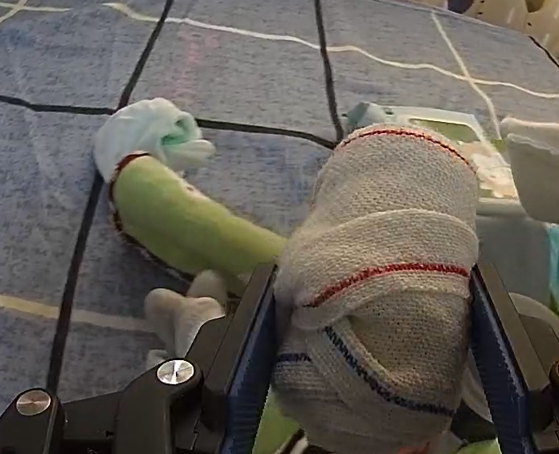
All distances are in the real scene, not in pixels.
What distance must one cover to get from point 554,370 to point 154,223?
8.00 inches

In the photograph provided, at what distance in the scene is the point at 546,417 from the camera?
0.07 m

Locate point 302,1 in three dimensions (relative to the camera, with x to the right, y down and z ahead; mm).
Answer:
(20, -256, 523)

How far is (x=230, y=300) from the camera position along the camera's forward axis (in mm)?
235

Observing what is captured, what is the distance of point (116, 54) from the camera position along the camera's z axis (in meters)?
0.39

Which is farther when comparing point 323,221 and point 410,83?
point 410,83

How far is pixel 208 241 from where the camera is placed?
0.23 m

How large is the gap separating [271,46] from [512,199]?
28.6 cm

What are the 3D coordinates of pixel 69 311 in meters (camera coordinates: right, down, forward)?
(-0.110, 0.047, 0.240)

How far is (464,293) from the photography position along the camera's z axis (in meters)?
0.10

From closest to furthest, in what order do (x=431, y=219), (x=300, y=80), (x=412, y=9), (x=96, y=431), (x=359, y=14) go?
(x=96, y=431), (x=431, y=219), (x=300, y=80), (x=359, y=14), (x=412, y=9)

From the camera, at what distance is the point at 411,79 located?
457 millimetres

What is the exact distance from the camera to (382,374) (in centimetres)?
9.0

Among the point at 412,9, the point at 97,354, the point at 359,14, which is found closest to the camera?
the point at 97,354

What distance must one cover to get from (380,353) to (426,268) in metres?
0.02

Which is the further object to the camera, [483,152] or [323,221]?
[483,152]

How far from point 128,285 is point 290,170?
136 millimetres

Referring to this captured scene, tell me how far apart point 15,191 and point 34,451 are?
0.834 feet

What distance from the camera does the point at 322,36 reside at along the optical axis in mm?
476

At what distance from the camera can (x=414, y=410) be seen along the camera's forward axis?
0.09m

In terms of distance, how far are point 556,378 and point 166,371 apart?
2.67 inches

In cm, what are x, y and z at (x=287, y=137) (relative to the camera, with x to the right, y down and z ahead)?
(0.5, -6.4, 35.1)

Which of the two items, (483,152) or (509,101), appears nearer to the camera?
(483,152)
